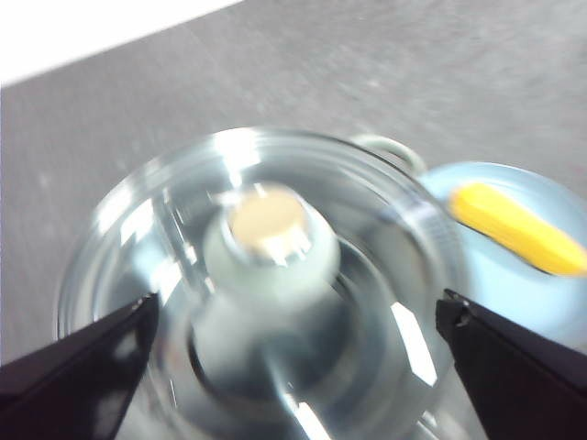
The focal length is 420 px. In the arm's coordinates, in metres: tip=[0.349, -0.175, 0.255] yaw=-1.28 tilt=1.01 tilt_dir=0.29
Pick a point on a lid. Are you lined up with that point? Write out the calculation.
Lid: at (298, 260)
Spot straight below the gripper: (302, 429)
Gap right in the image: about -0.001 m
Gap up in the image: about 0.058 m
Image right, in the arm's axes = (cos(yaw), sin(yaw)) = (cos(-1.28), sin(-1.28)) = (0.287, -0.958)
Image up, in the arm's axes = (-sin(yaw), cos(yaw)) = (0.958, 0.287)
Move = gap right * image right + gap up * image up = -0.001 * (0.287, -0.958) + 0.058 * (0.958, 0.287) = (0.055, 0.018) m
Goal = tip + move = (0.349, -0.175) + (0.055, 0.018) = (0.404, -0.157) m
Distance to move = sqrt(0.055^2 + 0.018^2) = 0.058 m
Lined up (within 0.02 m)? 0.058 >= 0.02, so no
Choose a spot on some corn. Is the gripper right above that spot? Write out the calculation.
Corn: at (480, 206)
Spot straight below the gripper: (302, 429)
Gap right in the image: about 0.172 m
Gap up in the image: about 0.194 m
Image right, in the arm's axes = (cos(yaw), sin(yaw)) = (cos(-1.28), sin(-1.28)) = (0.287, -0.958)
Image up, in the arm's axes = (-sin(yaw), cos(yaw)) = (0.958, 0.287)
Move = gap right * image right + gap up * image up = 0.172 * (0.287, -0.958) + 0.194 * (0.958, 0.287) = (0.235, -0.109) m
Goal = tip + move = (0.349, -0.175) + (0.235, -0.109) = (0.584, -0.284) m
Distance to move = sqrt(0.235^2 + (-0.109)^2) = 0.259 m
Lined up (within 0.02 m)? 0.259 >= 0.02, so no
